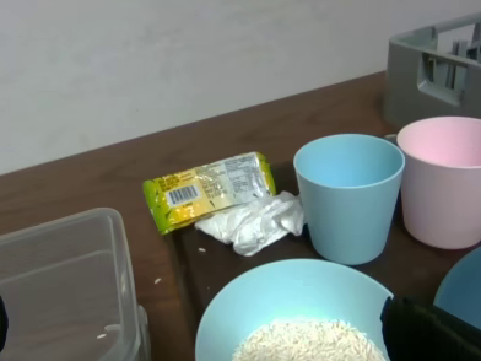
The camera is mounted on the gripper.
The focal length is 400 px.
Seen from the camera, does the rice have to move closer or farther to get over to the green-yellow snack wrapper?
Farther.
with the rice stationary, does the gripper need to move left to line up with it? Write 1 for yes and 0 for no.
0
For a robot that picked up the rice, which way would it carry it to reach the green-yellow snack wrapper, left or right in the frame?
Left.
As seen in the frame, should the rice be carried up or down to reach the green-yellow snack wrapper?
Up.
